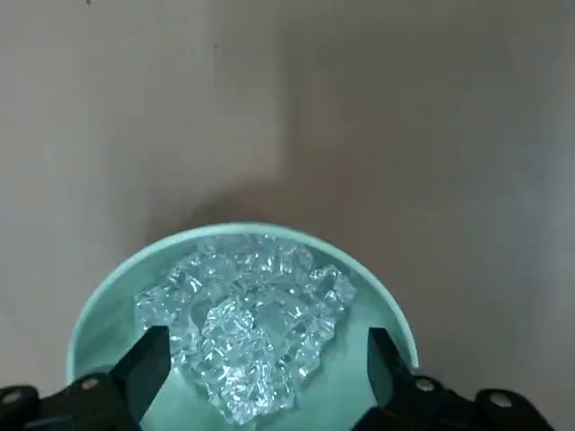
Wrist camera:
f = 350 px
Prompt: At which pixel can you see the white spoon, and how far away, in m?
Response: not found

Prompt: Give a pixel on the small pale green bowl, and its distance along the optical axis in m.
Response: (100,296), 0.123 meters

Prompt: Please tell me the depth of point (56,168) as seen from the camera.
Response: 0.164 meters

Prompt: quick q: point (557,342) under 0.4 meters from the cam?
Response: yes

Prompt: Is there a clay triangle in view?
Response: no

